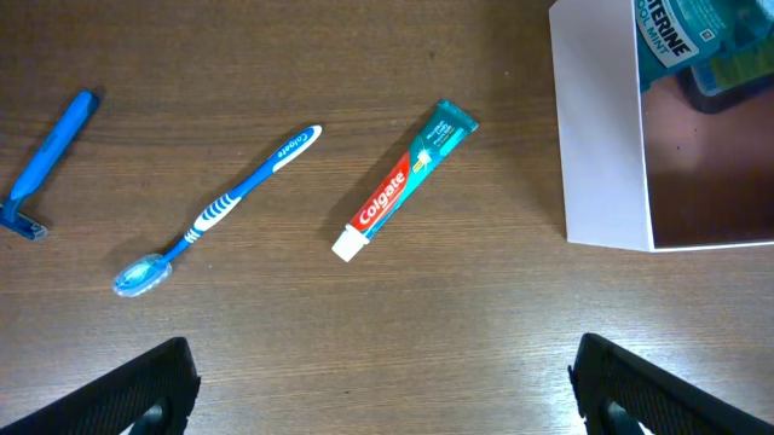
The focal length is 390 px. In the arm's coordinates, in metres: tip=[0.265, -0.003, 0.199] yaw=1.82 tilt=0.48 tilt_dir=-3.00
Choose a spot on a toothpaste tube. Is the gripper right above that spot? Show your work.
Toothpaste tube: at (450, 126)
Spot straight below the gripper: (371, 267)
Offset right in the picture ~ 0.059 m
Offset up in the picture ~ 0.109 m
Picture right, in the arm's axes = (cos(yaw), sin(yaw)) = (cos(1.82), sin(1.82)) = (-0.247, 0.969)
Picture up, in the arm's axes = (-sin(yaw), cos(yaw)) = (-0.969, -0.247)
Move = offset right * picture right + offset up * picture up = 0.059 * (-0.247, 0.969) + 0.109 * (-0.969, -0.247) = (-0.120, 0.030) m
Goal = tip + move = (0.265, -0.003) + (-0.120, 0.030) = (0.145, 0.027) m
Length of the move = sqrt((-0.120)**2 + 0.030**2) = 0.124 m
Lined up (within 0.02 m)? 0.124 >= 0.02, so no
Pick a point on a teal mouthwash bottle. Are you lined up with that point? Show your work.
Teal mouthwash bottle: at (692, 30)
Spot straight below the gripper: (371, 267)
Offset right in the picture ~ 0.173 m
Offset up in the picture ~ 0.141 m
Picture right, in the arm's axes = (cos(yaw), sin(yaw)) = (cos(1.82), sin(1.82)) = (-0.247, 0.969)
Picture up, in the arm's axes = (-sin(yaw), cos(yaw)) = (-0.969, -0.247)
Move = offset right * picture right + offset up * picture up = 0.173 * (-0.247, 0.969) + 0.141 * (-0.969, -0.247) = (-0.179, 0.133) m
Goal = tip + move = (0.265, -0.003) + (-0.179, 0.133) = (0.086, 0.130) m
Length of the move = sqrt((-0.179)**2 + 0.133**2) = 0.223 m
Lined up (within 0.02 m)? 0.223 >= 0.02, so no
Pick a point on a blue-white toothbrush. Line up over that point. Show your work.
Blue-white toothbrush: at (149, 271)
Spot straight below the gripper: (371, 267)
Offset right in the picture ~ -0.160 m
Offset up in the picture ~ -0.002 m
Picture right, in the arm's axes = (cos(yaw), sin(yaw)) = (cos(1.82), sin(1.82)) = (-0.247, 0.969)
Picture up, in the arm's axes = (-sin(yaw), cos(yaw)) = (-0.969, -0.247)
Move = offset right * picture right + offset up * picture up = -0.160 * (-0.247, 0.969) + (-0.002) * (-0.969, -0.247) = (0.041, -0.155) m
Goal = tip + move = (0.265, -0.003) + (0.041, -0.155) = (0.306, -0.158) m
Length of the move = sqrt(0.041**2 + (-0.155)**2) = 0.160 m
Lined up to begin with (within 0.02 m)? 0.160 >= 0.02, so no
